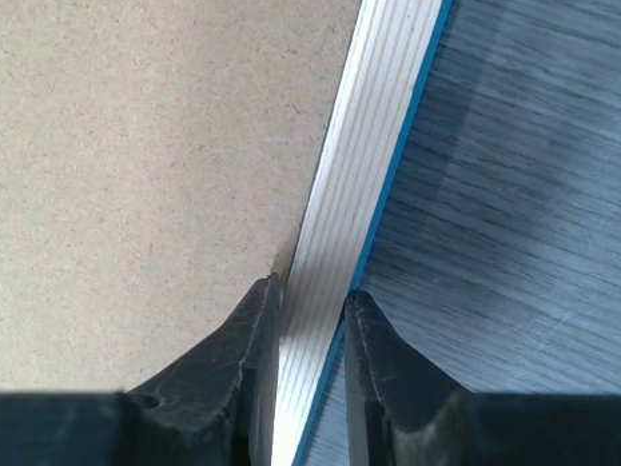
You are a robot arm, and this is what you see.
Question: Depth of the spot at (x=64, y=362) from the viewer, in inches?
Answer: around 8.0 inches

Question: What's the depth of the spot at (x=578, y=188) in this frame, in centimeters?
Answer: around 13.2 centimeters

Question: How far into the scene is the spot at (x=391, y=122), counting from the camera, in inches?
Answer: around 5.0 inches

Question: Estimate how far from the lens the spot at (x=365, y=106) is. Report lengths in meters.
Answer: around 0.128 meters

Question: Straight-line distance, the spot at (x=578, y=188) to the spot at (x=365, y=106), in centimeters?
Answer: around 5.4 centimeters

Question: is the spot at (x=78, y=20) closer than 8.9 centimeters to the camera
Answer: no

